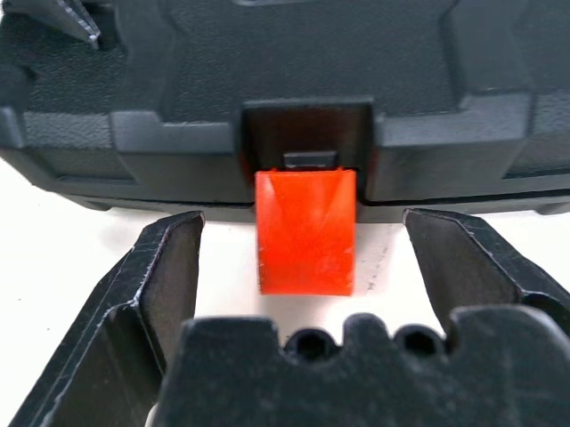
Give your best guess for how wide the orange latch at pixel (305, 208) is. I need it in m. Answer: 0.027 m
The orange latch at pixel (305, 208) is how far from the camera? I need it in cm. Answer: 9.7 cm
